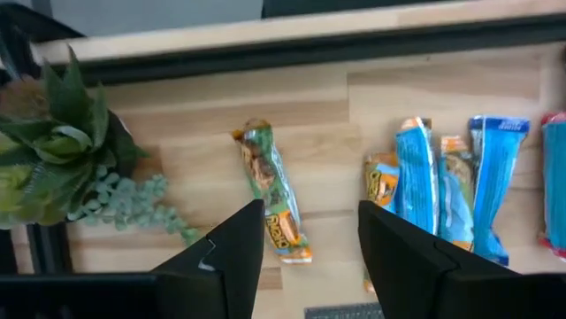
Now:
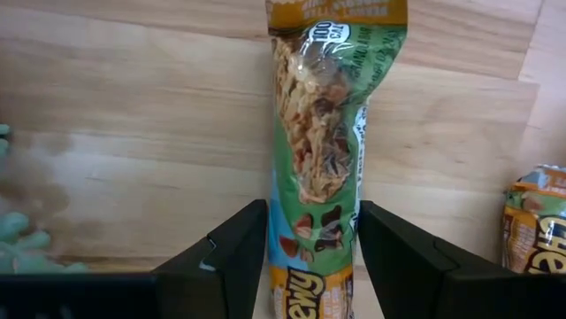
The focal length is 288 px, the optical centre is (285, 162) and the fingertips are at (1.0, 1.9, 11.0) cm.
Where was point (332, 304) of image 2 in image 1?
[285, 225]
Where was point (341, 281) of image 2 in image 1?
[285, 215]
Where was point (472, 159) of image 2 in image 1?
[344, 155]
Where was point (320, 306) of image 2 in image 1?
[281, 227]
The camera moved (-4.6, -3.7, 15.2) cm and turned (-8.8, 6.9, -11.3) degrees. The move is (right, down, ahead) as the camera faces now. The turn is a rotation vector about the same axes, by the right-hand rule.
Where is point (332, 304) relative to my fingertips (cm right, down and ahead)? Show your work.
Same point in image 1: (285, 225)
Lens distortion: small
Corrected for the turn = (285, 225) rotated by (8.8, -6.9, 11.3) degrees = (243, 176)
Parallax in y = 176 - 304 = -128 px
Pixels from centre = 176 - 162 = 14 px
Depth = (focal length × move down - pixels from centre × move ahead) / parallax = (288 × (-3.7) - 14 × 15.2) / (-128) = (-1065.6 - 212.8) / (-128) = -1278.4 / (-128) = 10.0 cm
Right of the camera = (x - centre x) × depth / focal length = (332 - 285) × 10.0 / 288 = 1.6 cm
Down from the camera = (y - centre y) × depth / focal length = (304 - 162) × 10.0 / 288 = 4.9 cm
Offset = (right, down, depth) - fingertips = (1.6, 4.9, 10.0) - (1.0, 1.9, 11.0) = (0.6, 3.0, -1.0) cm
Between the fingers? no
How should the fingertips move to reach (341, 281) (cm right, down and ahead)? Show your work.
Same point in image 1: (285, 215)
Lens distortion: small
Corrected for the turn = (285, 215) rotated by (8.8, -6.9, 11.3) degrees = (245, 166)
Parallax in y = 166 - 281 = -115 px
Pixels from centre = 166 - 162 = 4 px
Depth = (focal length × move down - pixels from centre × move ahead) / parallax = (288 × (-3.7) - 4 × 15.2) / (-115) = (-1065.6 - 60.8) / (-115) = -1126.4 / (-115) = 9.8 cm
Right of the camera = (x - centre x) × depth / focal length = (341 - 285) × 9.8 / 288 = 1.9 cm
Down from the camera = (y - centre y) × depth / focal length = (281 - 162) × 9.8 / 288 = 4.0 cm
Offset = (right, down, depth) - fingertips = (1.9, 4.0, 9.8) - (1.0, 1.9, 11.0) = (0.9, 2.1, -1.2) cm
Between the fingers? maybe
